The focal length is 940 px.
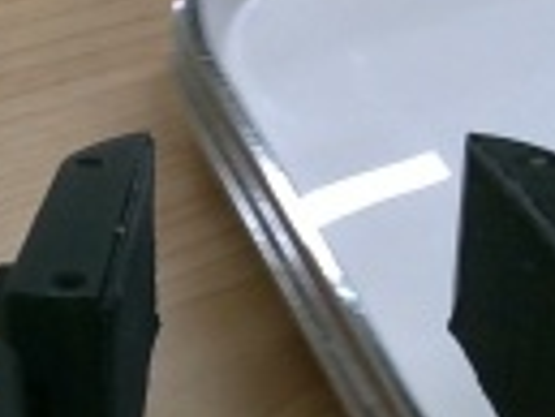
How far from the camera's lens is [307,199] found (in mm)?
163

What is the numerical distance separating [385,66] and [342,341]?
0.229ft

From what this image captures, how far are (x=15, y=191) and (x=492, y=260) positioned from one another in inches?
3.31

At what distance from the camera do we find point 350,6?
18.4 cm

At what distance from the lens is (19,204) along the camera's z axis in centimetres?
14.9

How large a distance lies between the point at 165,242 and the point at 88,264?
0.077 meters

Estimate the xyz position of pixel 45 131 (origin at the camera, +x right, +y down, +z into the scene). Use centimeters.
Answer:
(-4.0, -1.3, 15.7)

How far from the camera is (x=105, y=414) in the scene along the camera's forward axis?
0.246 feet

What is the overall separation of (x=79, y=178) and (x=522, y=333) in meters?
0.045

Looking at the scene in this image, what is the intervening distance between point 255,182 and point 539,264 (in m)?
0.058

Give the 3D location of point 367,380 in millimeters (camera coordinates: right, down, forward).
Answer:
(12, 23, 125)

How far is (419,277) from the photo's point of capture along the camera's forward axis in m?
0.162

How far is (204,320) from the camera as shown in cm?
14.9

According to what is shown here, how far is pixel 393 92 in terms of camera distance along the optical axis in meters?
0.178

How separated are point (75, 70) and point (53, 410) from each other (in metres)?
0.100

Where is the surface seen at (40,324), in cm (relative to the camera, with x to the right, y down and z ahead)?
(-1.9, 0.9, 7.3)

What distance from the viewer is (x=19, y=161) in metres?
0.153

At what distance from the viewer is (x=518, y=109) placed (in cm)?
18.5
